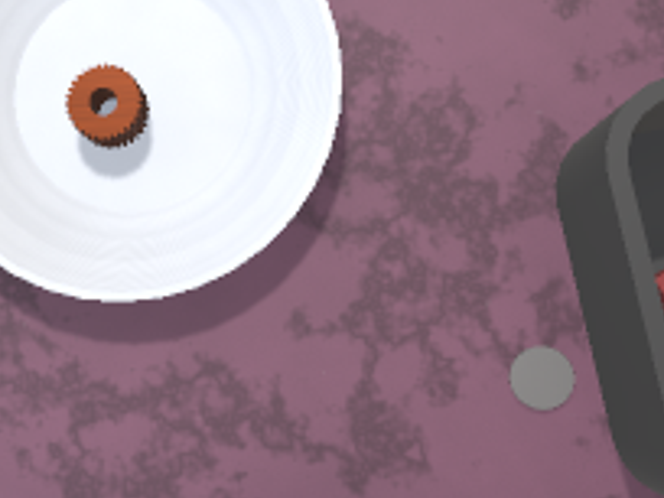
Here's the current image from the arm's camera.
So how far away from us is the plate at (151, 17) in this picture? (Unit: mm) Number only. 439
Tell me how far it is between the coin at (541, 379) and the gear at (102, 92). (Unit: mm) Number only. 182
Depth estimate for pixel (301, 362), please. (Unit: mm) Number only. 434
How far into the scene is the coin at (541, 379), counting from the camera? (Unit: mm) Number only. 432
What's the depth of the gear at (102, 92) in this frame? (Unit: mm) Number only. 423
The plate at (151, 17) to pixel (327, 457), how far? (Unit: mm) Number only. 170
